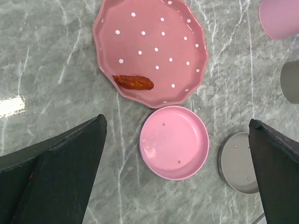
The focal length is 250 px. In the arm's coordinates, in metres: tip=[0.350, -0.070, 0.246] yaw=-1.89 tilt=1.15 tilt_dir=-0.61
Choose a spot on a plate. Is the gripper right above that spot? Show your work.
Plate: pixel (150, 45)
Going straight down, the gripper lands at: (90, 132)
Gap right in the image ≈ 0.076 m
Gap up in the image ≈ 0.139 m
Image right, in the arm's axes = (cos(yaw), sin(yaw)) = (cos(-1.89), sin(-1.89)) = (-0.314, -0.949)
Image up, in the arm's axes = (-sin(yaw), cos(yaw)) = (0.949, -0.314)
Move = gap right × image right + gap up × image up = 0.076 × (-0.314, -0.949) + 0.139 × (0.949, -0.314) = (0.108, -0.116) m
New position = tip + move = (0.350, -0.070) + (0.108, -0.116) = (0.458, -0.186) m
Distance to move = √(0.108² + (-0.116)²) = 0.158 m
Lined up (within 0.02 m)? 0.158 ≥ 0.02, so no
